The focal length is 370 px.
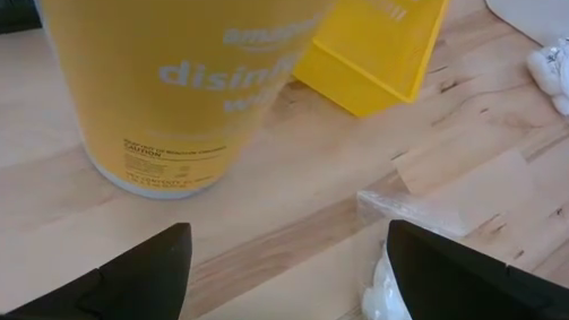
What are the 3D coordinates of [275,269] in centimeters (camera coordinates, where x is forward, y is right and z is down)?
(25.0, -0.7, 7.6)

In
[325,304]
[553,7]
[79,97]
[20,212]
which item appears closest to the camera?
[79,97]

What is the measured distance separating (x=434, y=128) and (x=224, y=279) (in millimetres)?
239

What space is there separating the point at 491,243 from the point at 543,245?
0.199ft

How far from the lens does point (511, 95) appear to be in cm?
40.8

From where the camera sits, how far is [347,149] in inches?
12.12

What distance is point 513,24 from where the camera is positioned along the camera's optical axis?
45.2cm

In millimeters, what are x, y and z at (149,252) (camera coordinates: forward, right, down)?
(80, -30, 21)

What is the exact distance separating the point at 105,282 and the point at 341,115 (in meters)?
0.273

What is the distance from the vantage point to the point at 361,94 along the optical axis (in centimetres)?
28.7

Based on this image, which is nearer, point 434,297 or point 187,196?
point 434,297

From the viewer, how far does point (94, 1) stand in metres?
0.094

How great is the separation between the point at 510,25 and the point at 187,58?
0.477m

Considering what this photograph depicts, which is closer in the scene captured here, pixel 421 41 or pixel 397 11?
pixel 421 41

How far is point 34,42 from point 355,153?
0.840ft

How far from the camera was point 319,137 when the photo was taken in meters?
0.303

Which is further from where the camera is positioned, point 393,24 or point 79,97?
point 393,24

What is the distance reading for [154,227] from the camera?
233 mm

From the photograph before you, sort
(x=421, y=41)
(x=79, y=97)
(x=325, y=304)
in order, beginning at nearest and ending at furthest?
1. (x=79, y=97)
2. (x=325, y=304)
3. (x=421, y=41)

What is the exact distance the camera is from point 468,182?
340 mm

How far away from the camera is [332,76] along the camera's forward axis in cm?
28.6

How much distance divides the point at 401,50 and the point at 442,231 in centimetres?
16.9

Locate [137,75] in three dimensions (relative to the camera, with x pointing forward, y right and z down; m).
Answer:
(0.118, -0.048, -0.028)
